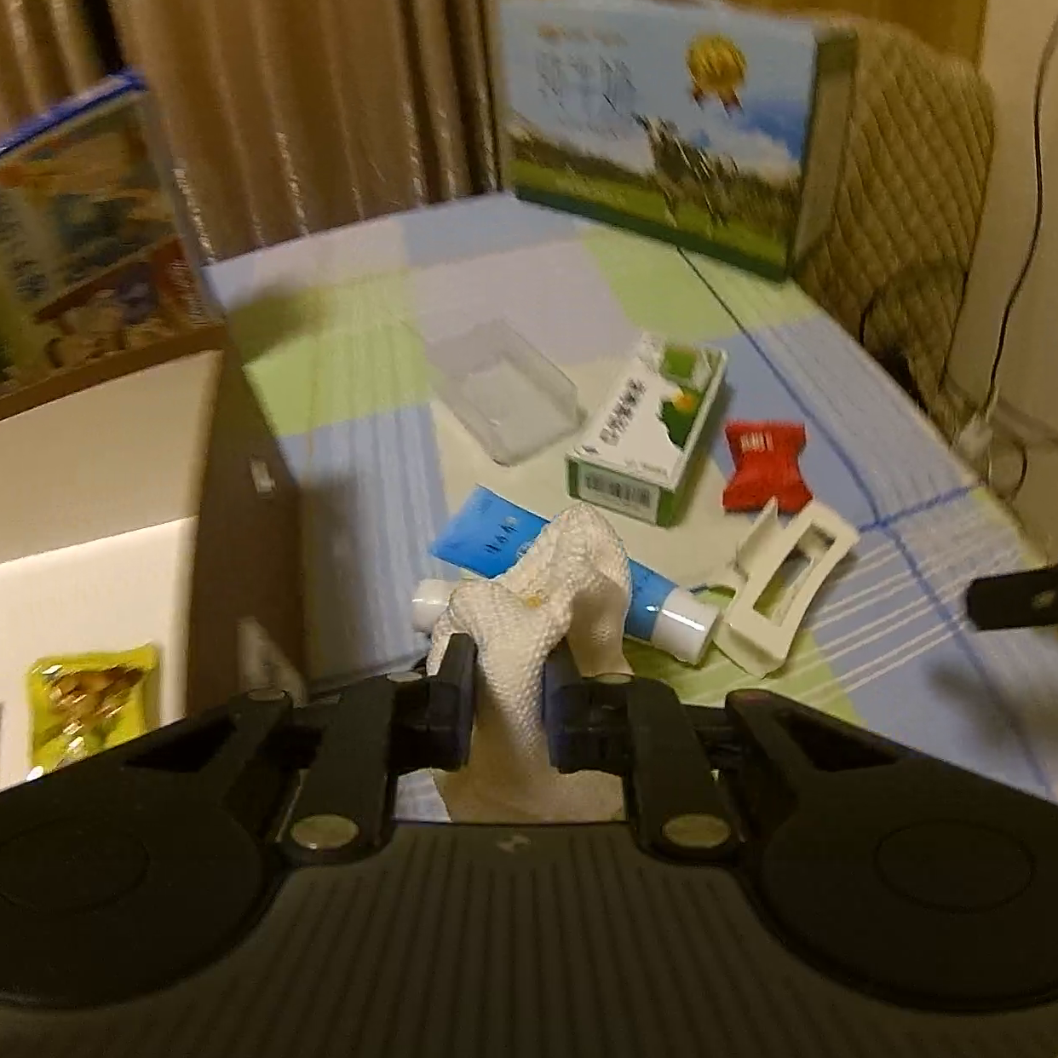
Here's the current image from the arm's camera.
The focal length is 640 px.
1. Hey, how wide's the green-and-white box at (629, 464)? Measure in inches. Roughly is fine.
2 in
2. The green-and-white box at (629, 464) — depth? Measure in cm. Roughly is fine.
30 cm
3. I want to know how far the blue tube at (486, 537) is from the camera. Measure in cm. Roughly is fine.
31 cm
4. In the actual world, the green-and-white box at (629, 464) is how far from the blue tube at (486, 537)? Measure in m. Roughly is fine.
0.08 m
